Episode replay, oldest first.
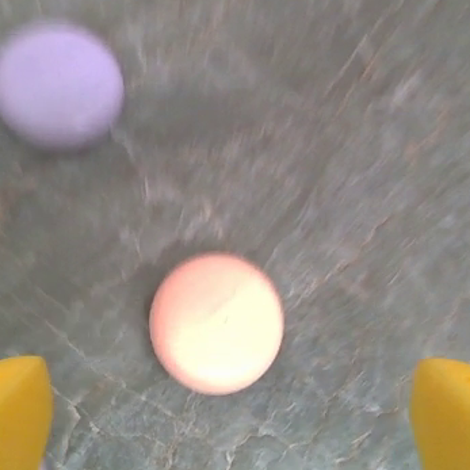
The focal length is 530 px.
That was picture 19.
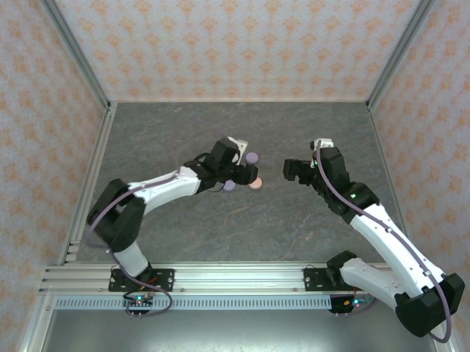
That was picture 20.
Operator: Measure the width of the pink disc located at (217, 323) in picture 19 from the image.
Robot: 4.8 cm.
